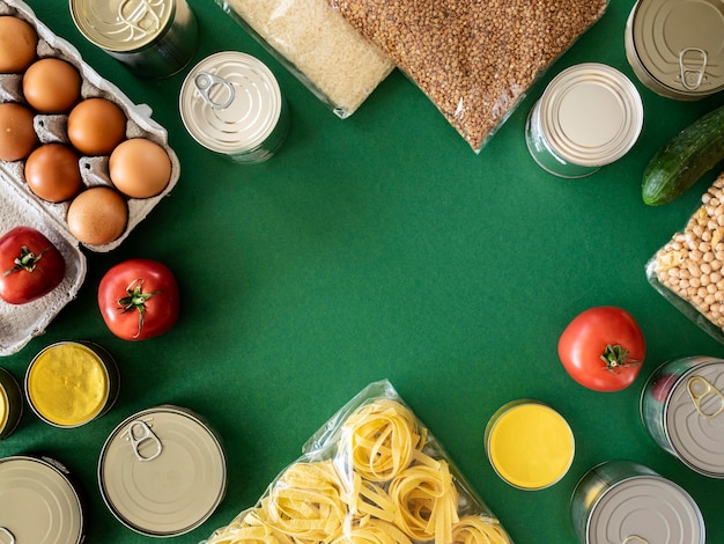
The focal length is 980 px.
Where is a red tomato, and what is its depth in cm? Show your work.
Pixel: (603, 348)
Edge pixels: (569, 324), (637, 374)
Apparent span = sqrt((637 - 569)^2 + (374 - 324)^2) = 84 px
Actual span: about 5.6 cm
Distance = focal length * actual span / apparent span = 980 * 5.6 / 84 = 65.3 cm
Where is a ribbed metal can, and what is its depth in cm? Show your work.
Pixel: (235, 107)
Edge pixels: (197, 65), (275, 152)
Apparent span = sqrt((275 - 197)^2 + (152 - 65)^2) = 117 px
Actual span: about 7.9 cm
Distance = focal length * actual span / apparent span = 980 * 7.9 / 117 = 66.2 cm
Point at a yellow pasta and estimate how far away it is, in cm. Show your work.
Pixel: (381, 440)
Edge pixels: (354, 469), (408, 410)
Apparent span = sqrt((408 - 354)^2 + (469 - 410)^2) = 80 px
Actual span: about 5.3 cm
Distance = focal length * actual span / apparent span = 980 * 5.3 / 80 = 64.9 cm
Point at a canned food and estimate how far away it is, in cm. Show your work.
Pixel: (162, 471)
Edge pixels: (140, 533), (185, 409)
Apparent span = sqrt((185 - 140)^2 + (533 - 409)^2) = 132 px
Actual span: about 9.0 cm
Distance = focal length * actual span / apparent span = 980 * 9.0 / 132 = 66.8 cm
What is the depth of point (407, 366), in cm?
69.8
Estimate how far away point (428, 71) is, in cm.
67.6
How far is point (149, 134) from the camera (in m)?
0.662
